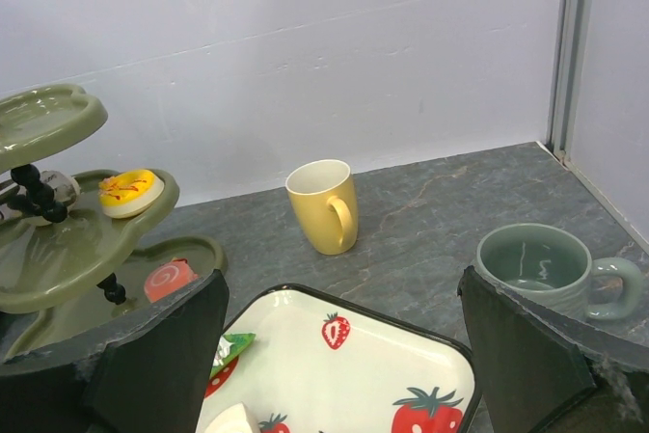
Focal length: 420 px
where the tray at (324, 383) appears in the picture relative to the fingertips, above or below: below
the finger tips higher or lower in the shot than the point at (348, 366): higher
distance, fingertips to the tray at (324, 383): 0.269 m
